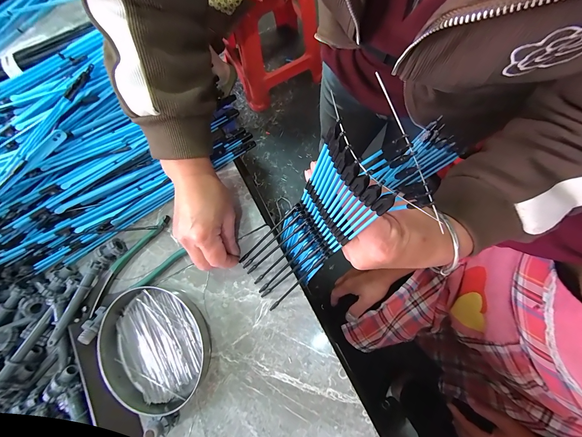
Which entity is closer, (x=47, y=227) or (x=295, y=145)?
(x=47, y=227)

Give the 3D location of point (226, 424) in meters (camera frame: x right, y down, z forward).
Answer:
(-0.071, 0.227, 0.279)

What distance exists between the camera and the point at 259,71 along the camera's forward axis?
1.123m

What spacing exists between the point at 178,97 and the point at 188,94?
0.011 metres

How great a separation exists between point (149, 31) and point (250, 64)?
1015 millimetres

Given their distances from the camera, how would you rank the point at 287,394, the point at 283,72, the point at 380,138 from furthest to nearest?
the point at 283,72 > the point at 380,138 > the point at 287,394

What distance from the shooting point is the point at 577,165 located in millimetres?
191

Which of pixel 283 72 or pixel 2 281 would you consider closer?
pixel 2 281

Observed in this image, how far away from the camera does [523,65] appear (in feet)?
0.542

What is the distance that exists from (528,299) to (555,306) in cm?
4.1

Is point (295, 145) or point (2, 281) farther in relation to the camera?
point (295, 145)

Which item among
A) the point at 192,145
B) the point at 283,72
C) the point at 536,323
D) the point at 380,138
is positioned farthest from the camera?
the point at 283,72

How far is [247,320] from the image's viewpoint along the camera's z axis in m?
0.301

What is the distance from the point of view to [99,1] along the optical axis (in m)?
0.201

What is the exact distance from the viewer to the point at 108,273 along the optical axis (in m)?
0.319

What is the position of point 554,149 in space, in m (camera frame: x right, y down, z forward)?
(0.208, -0.055, 0.201)

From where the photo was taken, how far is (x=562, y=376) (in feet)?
0.935

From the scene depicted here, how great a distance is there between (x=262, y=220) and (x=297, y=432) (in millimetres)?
236

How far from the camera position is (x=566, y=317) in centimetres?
26.8

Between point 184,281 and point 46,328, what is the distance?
16.3 cm

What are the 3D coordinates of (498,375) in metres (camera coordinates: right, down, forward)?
(0.346, 0.261, 0.423)

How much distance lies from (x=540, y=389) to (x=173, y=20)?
61.6 centimetres

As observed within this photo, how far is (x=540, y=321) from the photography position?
0.997 ft
